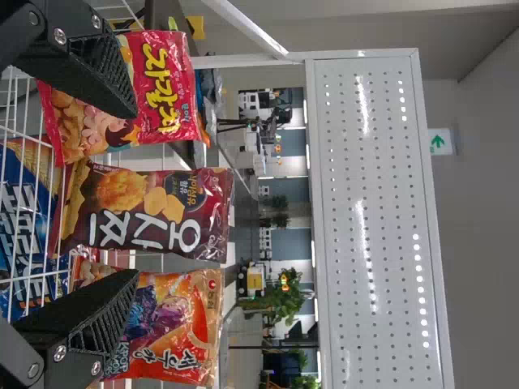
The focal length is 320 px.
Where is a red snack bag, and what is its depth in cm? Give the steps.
Location: (168, 211)
Opposite edges: (65, 204), (228, 216)
Size in pixels = √((228 - 65)² + (216 - 204)²) = 163 px
Real size ≈ 23.3 cm
Distance from the camera = focal length · real size / size in pixels = 320 · 23.3 / 163 = 45.7 cm
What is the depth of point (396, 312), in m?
0.469
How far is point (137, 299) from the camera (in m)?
0.431
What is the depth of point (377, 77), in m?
0.521
